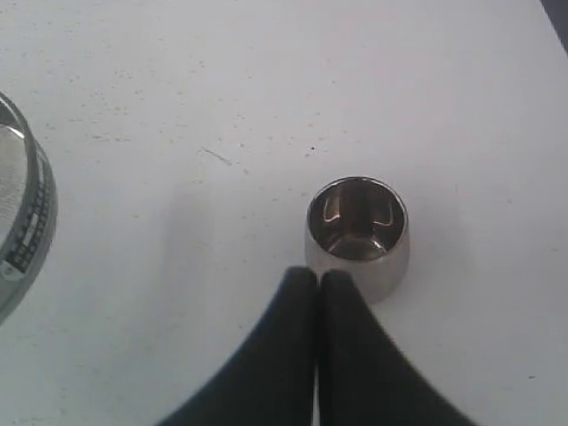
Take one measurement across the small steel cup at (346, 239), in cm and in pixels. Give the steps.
Real span: about 6.8 cm
Opposite edges: (305, 239), (408, 239)
Apparent span = 408 - 305 = 103 px
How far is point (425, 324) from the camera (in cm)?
41.4
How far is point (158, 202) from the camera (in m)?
0.496
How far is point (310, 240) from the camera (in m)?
0.392
